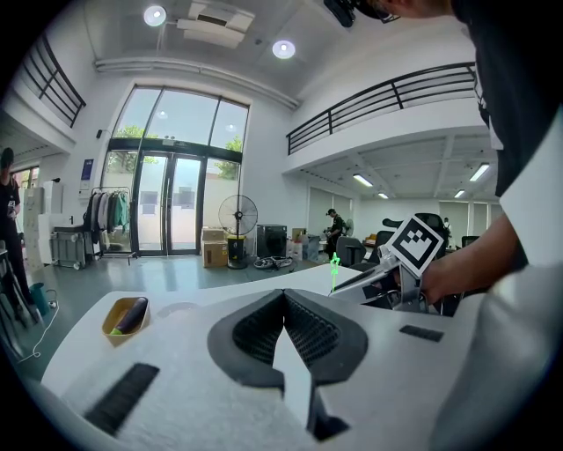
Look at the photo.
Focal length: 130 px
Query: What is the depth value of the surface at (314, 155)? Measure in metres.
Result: It's about 2.99 m away.
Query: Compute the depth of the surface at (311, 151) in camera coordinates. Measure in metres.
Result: Around 3.06 m.
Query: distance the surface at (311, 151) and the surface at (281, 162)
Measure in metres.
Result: Roughly 1.23 m.
